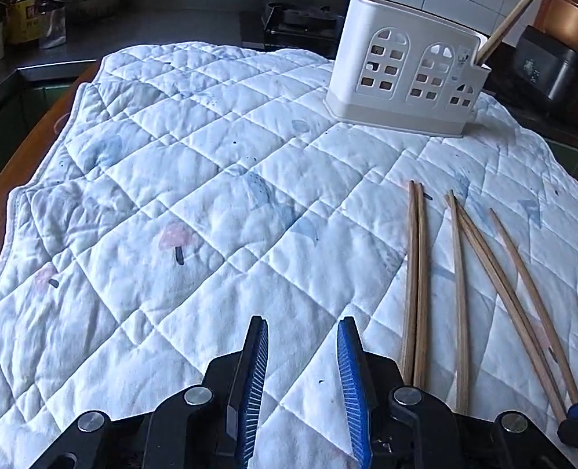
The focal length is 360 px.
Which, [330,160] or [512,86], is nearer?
[330,160]

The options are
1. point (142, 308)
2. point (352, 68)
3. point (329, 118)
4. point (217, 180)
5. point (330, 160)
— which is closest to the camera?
point (142, 308)

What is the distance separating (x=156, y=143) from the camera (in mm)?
302

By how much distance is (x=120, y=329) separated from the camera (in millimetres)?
173

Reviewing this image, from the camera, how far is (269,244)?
234 mm

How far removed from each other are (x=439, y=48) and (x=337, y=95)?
130 mm

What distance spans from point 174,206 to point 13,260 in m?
0.12

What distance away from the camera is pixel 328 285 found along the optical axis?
8.57 inches

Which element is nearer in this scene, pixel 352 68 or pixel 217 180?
pixel 217 180

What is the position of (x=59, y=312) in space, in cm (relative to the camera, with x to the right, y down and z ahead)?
(-13.1, 4.4, 17.0)

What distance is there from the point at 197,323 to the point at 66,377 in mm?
79

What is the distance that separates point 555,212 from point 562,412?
278 millimetres

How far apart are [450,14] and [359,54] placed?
3.312 ft

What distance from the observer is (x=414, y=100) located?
1.234ft

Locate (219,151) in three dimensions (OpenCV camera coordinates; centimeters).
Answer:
(-6.1, -7.2, 30.2)

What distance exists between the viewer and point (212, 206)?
25.1 centimetres

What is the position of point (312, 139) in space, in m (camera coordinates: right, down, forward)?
(0.023, -0.094, 0.344)

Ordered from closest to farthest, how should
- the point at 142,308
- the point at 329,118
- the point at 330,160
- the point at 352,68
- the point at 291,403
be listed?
the point at 291,403, the point at 142,308, the point at 330,160, the point at 352,68, the point at 329,118

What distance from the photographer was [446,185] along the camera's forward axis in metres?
0.33

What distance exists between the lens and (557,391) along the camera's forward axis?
17.6 cm

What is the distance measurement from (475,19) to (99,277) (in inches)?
54.87

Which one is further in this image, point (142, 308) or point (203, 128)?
point (203, 128)

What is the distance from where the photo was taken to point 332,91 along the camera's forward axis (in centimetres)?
39.3
